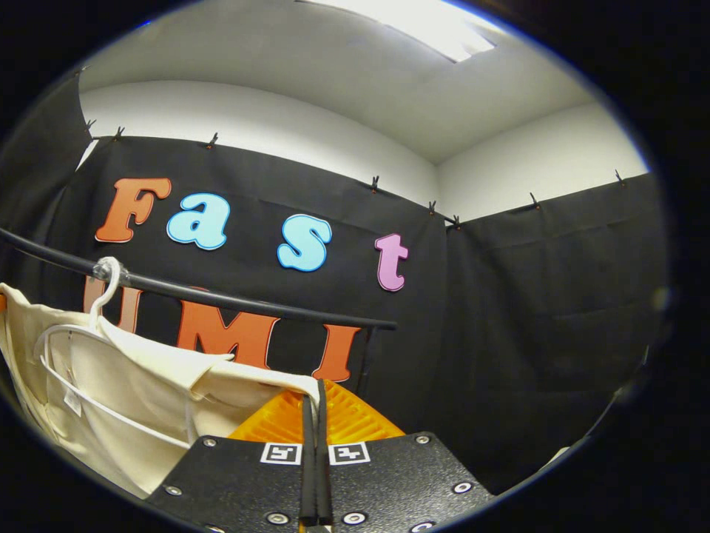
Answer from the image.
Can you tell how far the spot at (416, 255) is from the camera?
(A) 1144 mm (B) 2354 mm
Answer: (A) 1144 mm
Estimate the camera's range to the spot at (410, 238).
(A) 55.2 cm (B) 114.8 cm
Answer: (B) 114.8 cm
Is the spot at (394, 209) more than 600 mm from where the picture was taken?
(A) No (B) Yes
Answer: (B) Yes
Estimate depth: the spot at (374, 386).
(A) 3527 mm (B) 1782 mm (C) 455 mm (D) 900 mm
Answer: (D) 900 mm
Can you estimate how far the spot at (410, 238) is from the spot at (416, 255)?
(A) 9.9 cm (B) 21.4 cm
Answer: (A) 9.9 cm
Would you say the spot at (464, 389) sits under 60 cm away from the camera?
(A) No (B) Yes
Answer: (A) No
